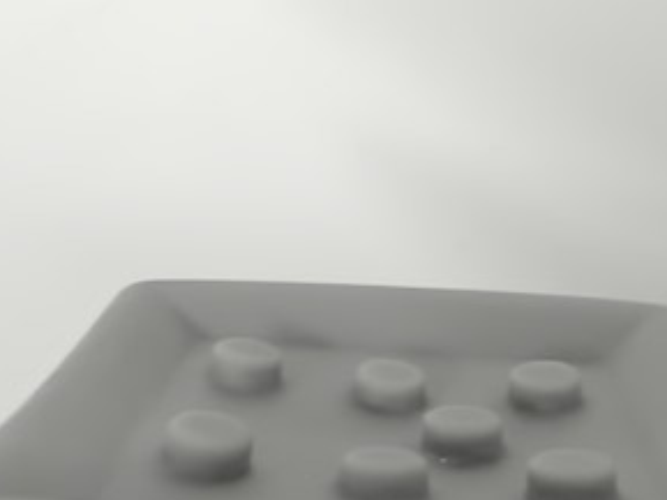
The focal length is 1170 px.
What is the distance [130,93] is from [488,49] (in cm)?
6.9

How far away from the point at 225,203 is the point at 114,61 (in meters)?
0.034

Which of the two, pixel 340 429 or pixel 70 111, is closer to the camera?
pixel 340 429

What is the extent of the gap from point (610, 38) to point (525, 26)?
0.053 feet

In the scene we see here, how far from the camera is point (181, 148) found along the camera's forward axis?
231 mm

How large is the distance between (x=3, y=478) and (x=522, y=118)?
0.167 metres

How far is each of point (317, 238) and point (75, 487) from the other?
16.1 centimetres

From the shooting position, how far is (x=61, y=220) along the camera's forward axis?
0.236 m

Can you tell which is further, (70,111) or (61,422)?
(70,111)

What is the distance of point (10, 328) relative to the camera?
0.242 meters

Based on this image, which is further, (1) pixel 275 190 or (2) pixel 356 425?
(1) pixel 275 190

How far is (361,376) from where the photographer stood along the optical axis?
0.294 ft

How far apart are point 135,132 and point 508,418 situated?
15.6 centimetres

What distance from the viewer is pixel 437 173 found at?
0.751 ft

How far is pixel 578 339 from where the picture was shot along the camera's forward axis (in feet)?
0.335

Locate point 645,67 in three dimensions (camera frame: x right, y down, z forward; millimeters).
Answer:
(59, -35, 222)

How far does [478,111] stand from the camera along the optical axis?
0.226 meters

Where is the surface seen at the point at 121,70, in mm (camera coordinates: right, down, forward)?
(-40, -34, 229)

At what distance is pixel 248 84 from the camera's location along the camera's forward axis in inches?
8.97

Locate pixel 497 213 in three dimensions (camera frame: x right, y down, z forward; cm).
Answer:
(3.2, -0.7, 23.0)

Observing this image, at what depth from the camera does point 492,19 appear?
222 mm
